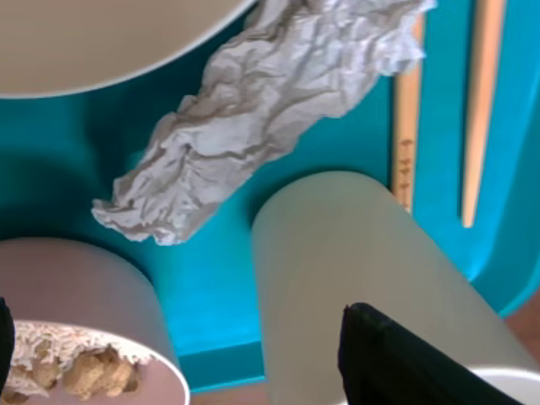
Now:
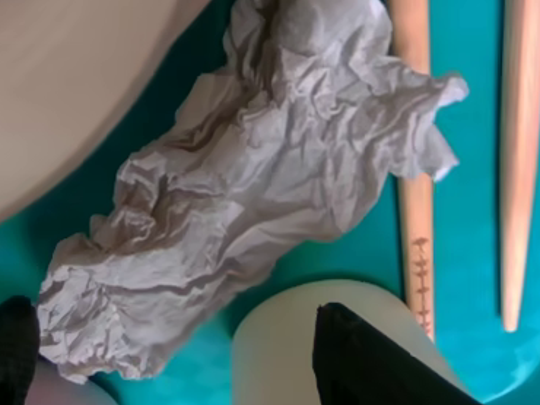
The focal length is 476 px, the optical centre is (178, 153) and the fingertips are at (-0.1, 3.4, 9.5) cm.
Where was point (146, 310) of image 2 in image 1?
[216, 172]
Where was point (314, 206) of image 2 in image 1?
[331, 90]
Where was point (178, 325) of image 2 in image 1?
[233, 185]
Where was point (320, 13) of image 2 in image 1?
out of view
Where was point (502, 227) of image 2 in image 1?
[467, 138]
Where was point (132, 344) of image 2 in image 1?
[196, 202]
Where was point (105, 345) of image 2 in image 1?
[169, 209]
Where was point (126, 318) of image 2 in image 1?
[199, 179]
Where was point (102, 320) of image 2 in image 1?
[177, 186]
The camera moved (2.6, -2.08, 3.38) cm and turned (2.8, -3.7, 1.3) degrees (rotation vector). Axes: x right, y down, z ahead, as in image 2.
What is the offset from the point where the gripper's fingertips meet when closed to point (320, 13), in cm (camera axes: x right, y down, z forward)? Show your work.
Same point in image 1: out of view, so can't triangulate
Estimated depth ≈ 8.0 cm
Right of the camera = (x - centre x) · depth / focal length = (320 - 178) · 8.0 / 476 = 2.4 cm
Down from the camera = (y - centre y) · depth / focal length = (13 - 153) · 8.0 / 476 = -2.4 cm
Offset = (right, down, depth) - fingertips = (2.4, -2.4, 8.0) - (-0.1, 3.4, 9.5) = (2.5, -5.8, -1.5) cm
Between the fingers? no
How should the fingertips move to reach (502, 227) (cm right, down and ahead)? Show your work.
Same point in image 1: (467, 138)
Lens distortion: small
With the camera's turn undone = (467, 138) rotated by (-2.8, 3.7, -1.3) degrees = (510, 154)
Disparity in y = 154 - 227 = -73 px
Pixels from centre = 154 - 153 = 1 px
Depth = (focal length · move down - pixels from centre · move ahead) / disparity = (476 · (-2.08) - 1 · 3.38) / (-73) = (-990.08 - 3.38) / (-73) = -993.46 / (-73) = 13.6 cm
Right of the camera = (x - centre x) · depth / focal length = (502 - 178) · 13.6 / 476 = 9.3 cm
Down from the camera = (y - centre y) · depth / focal length = (227 - 153) · 13.6 / 476 = 2.1 cm
Offset = (right, down, depth) - fingertips = (9.3, 2.1, 13.6) - (-0.1, 3.4, 9.5) = (9.4, -1.3, 4.1) cm
Between the fingers? no
